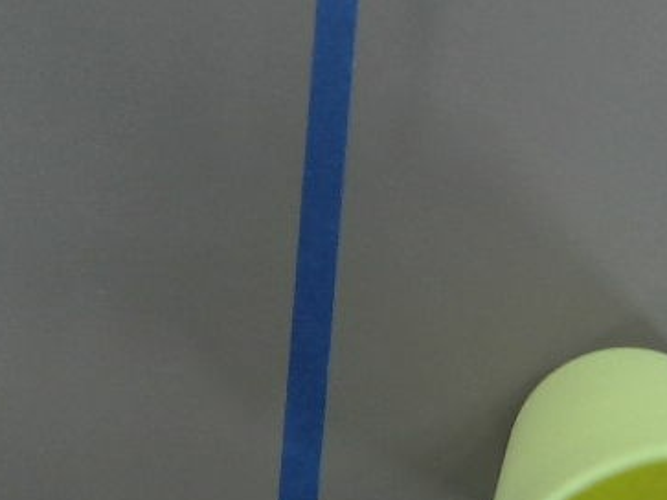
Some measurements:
- How far is pixel (383, 348) from me, looking through this camera, in cm?
- 21.5 cm
- Tell me the distance from the viewpoint to pixel (127, 399). [cm]
- 22.3 cm
- How far does pixel (581, 265) lie from the point of view of this shot, in cm?
- 20.7 cm
